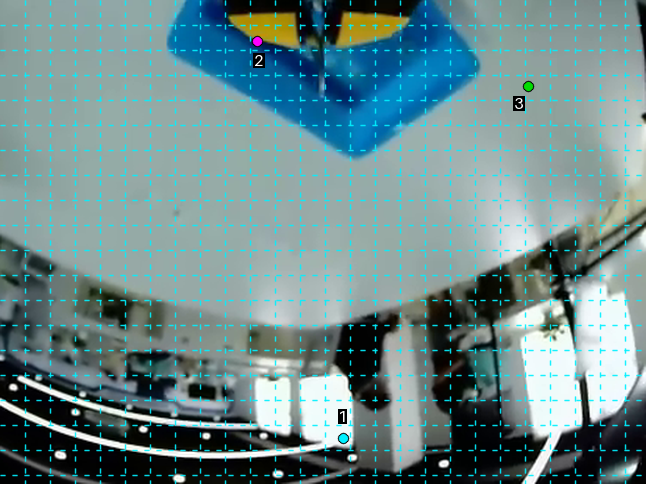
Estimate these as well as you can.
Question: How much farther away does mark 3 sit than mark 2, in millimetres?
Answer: 34

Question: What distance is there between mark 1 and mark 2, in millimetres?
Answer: 5212

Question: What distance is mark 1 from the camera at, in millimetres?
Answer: 4127

